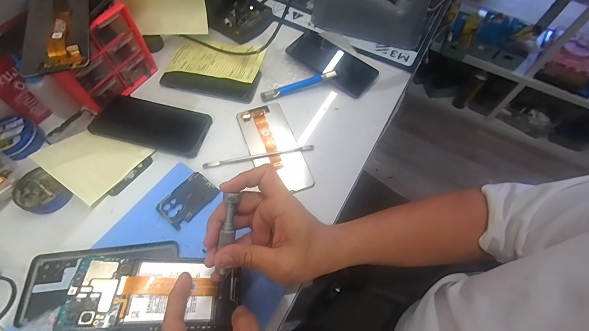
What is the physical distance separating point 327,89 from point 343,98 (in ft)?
0.102

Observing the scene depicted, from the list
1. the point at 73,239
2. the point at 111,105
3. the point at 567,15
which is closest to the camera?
the point at 73,239

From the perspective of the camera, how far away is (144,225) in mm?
364

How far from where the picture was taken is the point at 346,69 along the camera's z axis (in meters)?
0.497

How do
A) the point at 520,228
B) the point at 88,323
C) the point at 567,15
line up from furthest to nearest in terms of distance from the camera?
the point at 567,15 > the point at 520,228 > the point at 88,323

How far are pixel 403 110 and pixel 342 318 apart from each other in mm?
1181

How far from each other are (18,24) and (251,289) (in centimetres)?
45.9

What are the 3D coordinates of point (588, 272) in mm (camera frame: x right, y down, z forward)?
(229, 84, 224)

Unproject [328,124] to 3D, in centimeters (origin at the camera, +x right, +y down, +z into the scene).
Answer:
(5.3, -6.5, 45.3)

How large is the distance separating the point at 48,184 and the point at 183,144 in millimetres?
180

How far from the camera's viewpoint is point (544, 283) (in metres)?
0.250

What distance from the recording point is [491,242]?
0.341 m

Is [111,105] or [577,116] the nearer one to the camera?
[111,105]

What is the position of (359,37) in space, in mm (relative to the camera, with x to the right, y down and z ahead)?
(125, -246, 552)

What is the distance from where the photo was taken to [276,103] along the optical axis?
46.8 centimetres

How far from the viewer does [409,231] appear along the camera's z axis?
1.072ft

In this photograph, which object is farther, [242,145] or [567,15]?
[567,15]

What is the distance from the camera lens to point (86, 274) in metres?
0.283

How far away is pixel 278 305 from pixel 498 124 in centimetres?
148.9

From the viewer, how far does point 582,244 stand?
238 millimetres

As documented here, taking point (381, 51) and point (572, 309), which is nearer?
point (572, 309)

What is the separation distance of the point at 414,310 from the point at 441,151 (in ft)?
3.651

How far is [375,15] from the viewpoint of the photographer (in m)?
0.517
